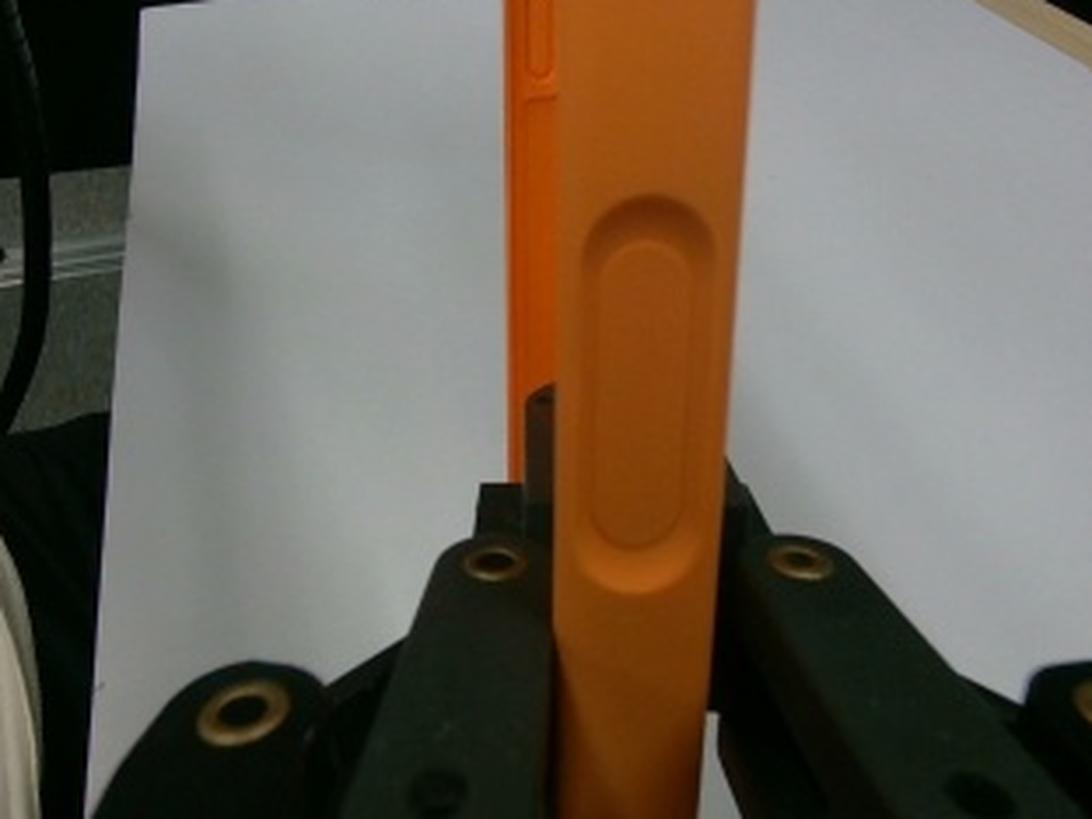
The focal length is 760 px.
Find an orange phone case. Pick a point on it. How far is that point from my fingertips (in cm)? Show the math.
Where the fingertips would meet: at (601, 442), depth ≈ 11.2 cm
Orange phone case: at (652, 36), depth ≈ 5.0 cm
Forward = object depth − fingertip depth = 5.0 − 11.2 = -6.2 cm
Right of the fingertips ≈ -0.1 cm
Down from the fingertips ≈ -3.0 cm
Total distance = √(forward² + right² + down²) = √((-6.2)² + (-0.1)² + (-3.0)²) = 6.9 cm
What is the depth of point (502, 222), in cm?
30.9
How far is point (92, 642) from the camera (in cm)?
25.4
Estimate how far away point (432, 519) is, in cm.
21.4
